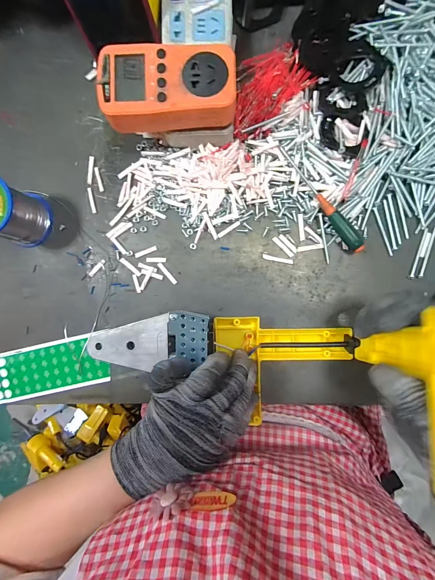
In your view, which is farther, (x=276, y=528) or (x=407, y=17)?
(x=407, y=17)

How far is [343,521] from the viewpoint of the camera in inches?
8.12

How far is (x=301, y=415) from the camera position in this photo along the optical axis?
13.82 inches

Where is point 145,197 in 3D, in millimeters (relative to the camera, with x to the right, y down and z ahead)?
(-86, -111, 319)

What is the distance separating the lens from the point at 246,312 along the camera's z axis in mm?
313

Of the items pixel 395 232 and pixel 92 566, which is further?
pixel 395 232

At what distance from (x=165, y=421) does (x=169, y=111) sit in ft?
0.94

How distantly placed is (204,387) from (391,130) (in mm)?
327

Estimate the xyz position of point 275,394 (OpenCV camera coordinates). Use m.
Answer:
(0.069, 0.124, 0.317)

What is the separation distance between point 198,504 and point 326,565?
9.7 cm

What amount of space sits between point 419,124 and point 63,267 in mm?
435

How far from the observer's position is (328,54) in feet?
0.97

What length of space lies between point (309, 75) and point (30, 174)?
355 mm

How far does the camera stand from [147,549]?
0.651ft

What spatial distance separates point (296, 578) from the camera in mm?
178

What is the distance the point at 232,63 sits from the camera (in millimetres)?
245

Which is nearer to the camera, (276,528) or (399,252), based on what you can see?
(276,528)

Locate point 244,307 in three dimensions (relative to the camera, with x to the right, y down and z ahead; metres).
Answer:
(0.032, 0.021, 0.313)

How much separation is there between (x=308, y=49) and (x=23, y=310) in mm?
458

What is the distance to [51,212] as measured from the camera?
1.088ft

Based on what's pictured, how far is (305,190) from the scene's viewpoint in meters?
0.30
